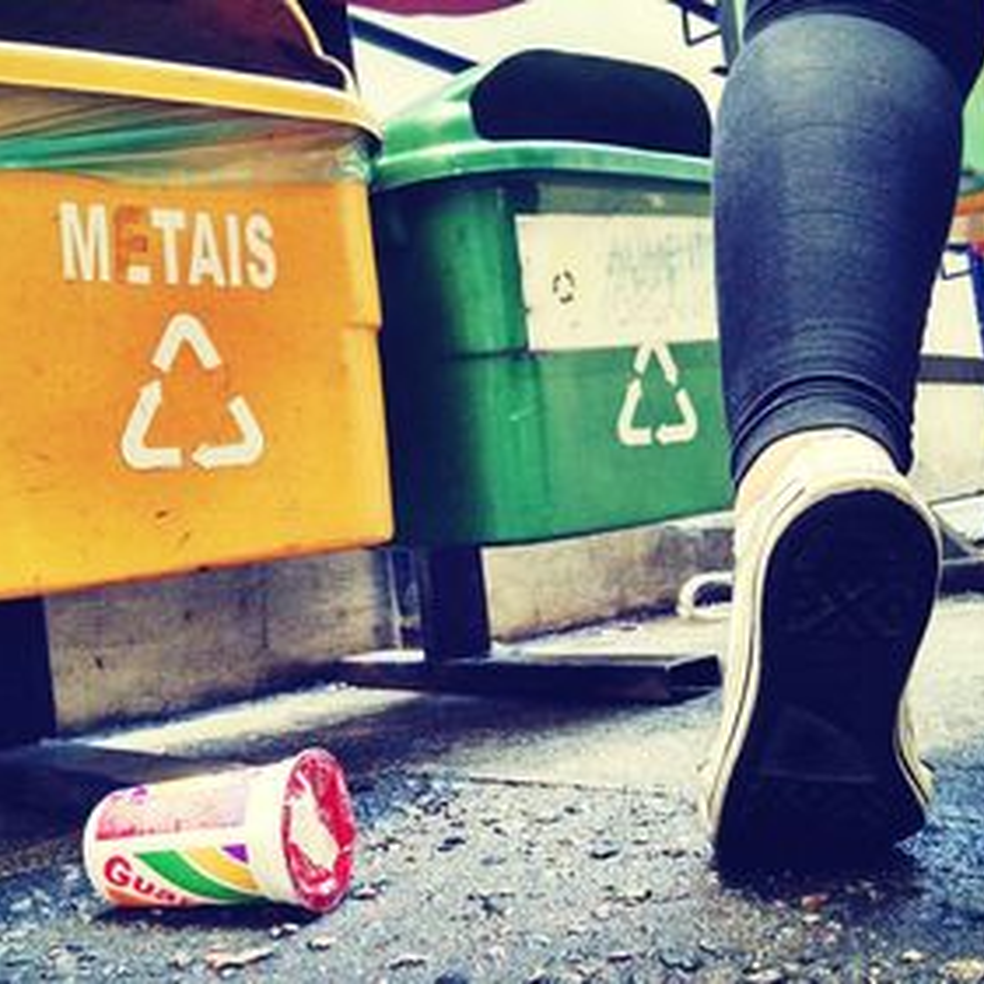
> Please report the distance between the lens and the bin rim at 8,71. Round it. Write numbers in words.
One hundred twenty-eight centimetres.
> Checking: how far is the green recycling bin at 551,302 from my camera right now? Round it. Write numbers in words.
One hundred sixty centimetres.
> How far away does the metal leg of bin at 513,663 sit from the point where this was shot? Round it. Write numbers in words.
One hundred eighty centimetres.
> I'm wondering how far the metal leg of bin at 513,663 is from the white sneaker at 824,667. Round it. Write numbers in words.
Eighty-two centimetres.
